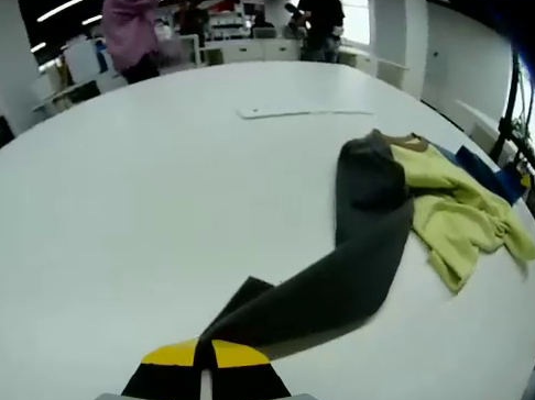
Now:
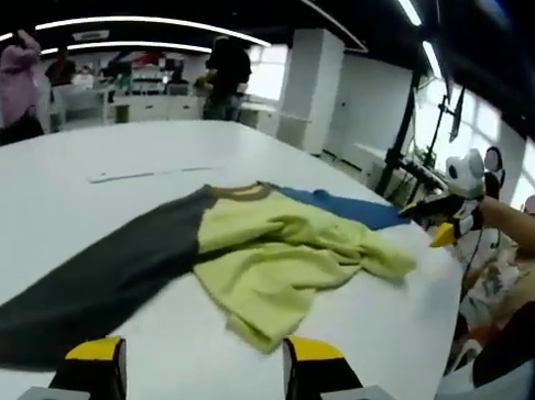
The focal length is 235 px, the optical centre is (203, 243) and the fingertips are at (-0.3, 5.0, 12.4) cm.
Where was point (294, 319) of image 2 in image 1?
[469, 270]
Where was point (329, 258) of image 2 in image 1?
[489, 224]
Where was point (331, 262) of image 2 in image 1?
[490, 227]
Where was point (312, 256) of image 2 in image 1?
[478, 219]
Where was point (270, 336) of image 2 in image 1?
[461, 278]
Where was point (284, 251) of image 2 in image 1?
[458, 206]
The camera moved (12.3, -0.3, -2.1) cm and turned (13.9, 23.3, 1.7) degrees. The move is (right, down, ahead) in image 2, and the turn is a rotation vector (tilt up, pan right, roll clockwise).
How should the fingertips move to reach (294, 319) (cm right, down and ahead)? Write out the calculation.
In image 1: (469, 270)
Lens distortion: too large to triangulate
Depth by eye ≈ 20.7 cm
Right of the camera ≈ 8.8 cm
Down from the camera ≈ 7.4 cm
From the fingertips = (right, down, depth) − fingertips = (8.8, 7.4, 20.7) − (-0.3, 5.0, 12.4) = (9.1, 2.4, 8.3) cm
Between the fingers? no
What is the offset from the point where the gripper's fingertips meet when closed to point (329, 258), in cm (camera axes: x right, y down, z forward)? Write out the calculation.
In image 1: (489, 224)
Lens distortion: too large to triangulate
Depth by eye ≈ 25.5 cm
Right of the camera ≈ 15.3 cm
Down from the camera ≈ 1.9 cm
From the fingertips = (right, down, depth) − fingertips = (15.3, 1.9, 25.5) − (-0.3, 5.0, 12.4) = (15.6, -3.1, 13.1) cm
Between the fingers? no
